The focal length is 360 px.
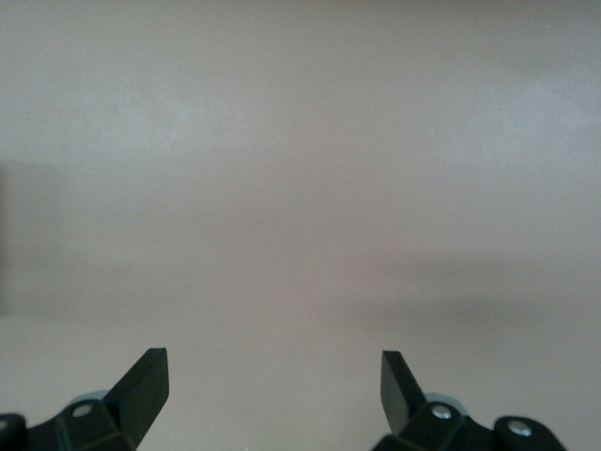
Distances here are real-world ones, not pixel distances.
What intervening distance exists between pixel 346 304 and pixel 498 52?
0.442 m

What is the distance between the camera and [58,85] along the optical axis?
0.541 meters

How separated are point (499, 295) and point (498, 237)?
0.310 ft

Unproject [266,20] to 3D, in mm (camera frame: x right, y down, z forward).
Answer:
(-53, -301, 526)

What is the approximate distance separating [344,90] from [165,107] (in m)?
0.268

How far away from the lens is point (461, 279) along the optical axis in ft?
1.881

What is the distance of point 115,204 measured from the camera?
0.564 meters

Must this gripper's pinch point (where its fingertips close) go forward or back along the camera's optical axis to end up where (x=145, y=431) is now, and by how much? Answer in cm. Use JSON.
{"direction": "back", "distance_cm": 3.8}

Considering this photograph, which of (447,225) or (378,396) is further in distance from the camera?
(378,396)

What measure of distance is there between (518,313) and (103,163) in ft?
2.282

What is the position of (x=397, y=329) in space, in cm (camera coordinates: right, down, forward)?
(15.3, 16.5, 58.6)

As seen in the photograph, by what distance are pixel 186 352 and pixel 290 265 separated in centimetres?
22.7

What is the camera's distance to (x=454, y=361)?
591 millimetres

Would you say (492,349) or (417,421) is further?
(492,349)

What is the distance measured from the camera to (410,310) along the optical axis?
58.1 cm

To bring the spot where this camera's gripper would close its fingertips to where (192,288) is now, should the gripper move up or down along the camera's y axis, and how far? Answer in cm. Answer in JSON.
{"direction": "down", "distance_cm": 3.9}

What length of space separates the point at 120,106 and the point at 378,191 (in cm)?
41.1

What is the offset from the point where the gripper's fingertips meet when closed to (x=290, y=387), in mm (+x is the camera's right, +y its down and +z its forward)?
(-10, 207, 437)

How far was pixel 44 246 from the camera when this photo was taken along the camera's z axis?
574 millimetres

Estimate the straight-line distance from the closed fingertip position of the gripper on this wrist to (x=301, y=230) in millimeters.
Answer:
406

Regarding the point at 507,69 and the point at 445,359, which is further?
the point at 445,359

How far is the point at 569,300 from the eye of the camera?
1.888ft

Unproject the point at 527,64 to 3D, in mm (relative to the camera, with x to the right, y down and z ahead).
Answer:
(330, -239, 529)

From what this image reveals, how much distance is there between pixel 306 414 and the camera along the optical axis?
1.993ft

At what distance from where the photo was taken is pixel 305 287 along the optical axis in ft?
1.897
